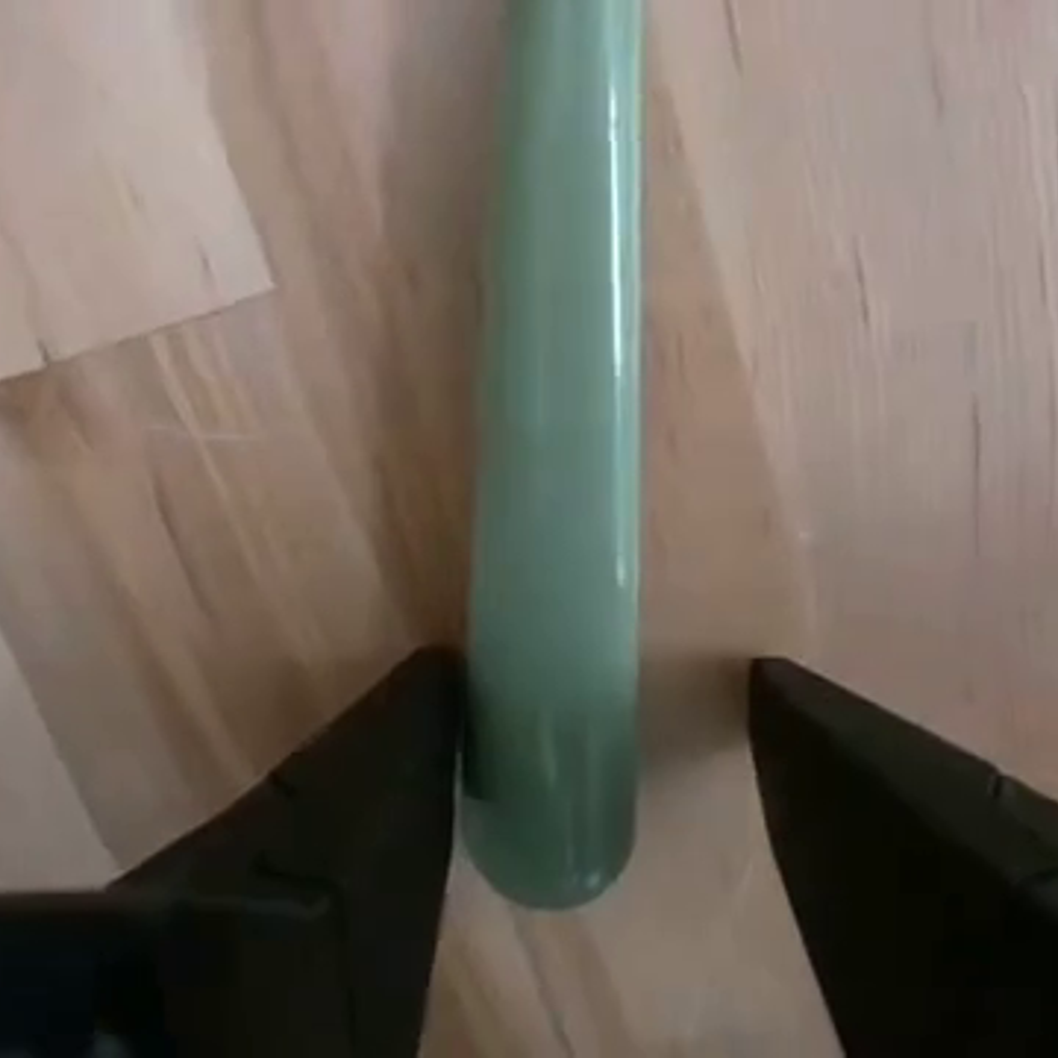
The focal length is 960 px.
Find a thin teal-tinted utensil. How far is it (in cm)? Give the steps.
Position in the image: (559, 401)
Edges: (481, 452), (639, 454)
Size in pixels = sqrt((639 - 481)^2 + (454 - 452)^2) = 158 px
Actual size: about 1.5 cm
Depth = focal length * actual size / size in pixels = 960 * 1.5 / 158 = 9.1 cm
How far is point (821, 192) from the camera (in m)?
0.087
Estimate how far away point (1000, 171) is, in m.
0.087
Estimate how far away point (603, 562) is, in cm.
9.1
